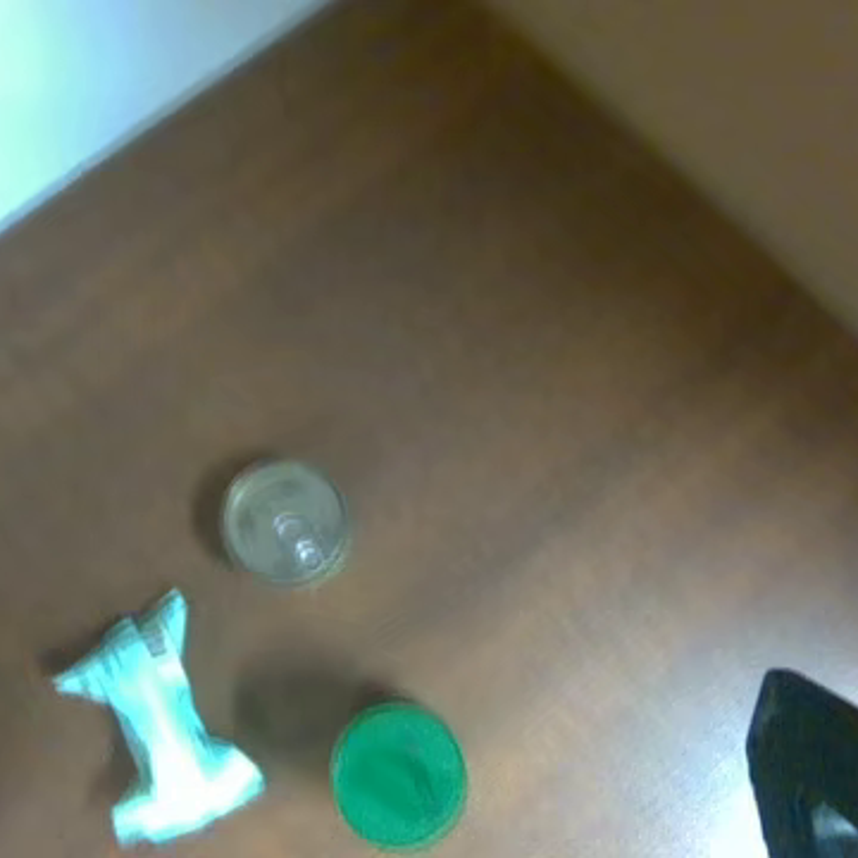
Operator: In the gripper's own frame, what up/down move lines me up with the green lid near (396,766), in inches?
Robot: 9.2 inches down
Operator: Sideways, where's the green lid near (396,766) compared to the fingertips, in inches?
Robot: 0.6 inches to the right
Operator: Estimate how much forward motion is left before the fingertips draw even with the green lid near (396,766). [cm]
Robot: 20.0 centimeters
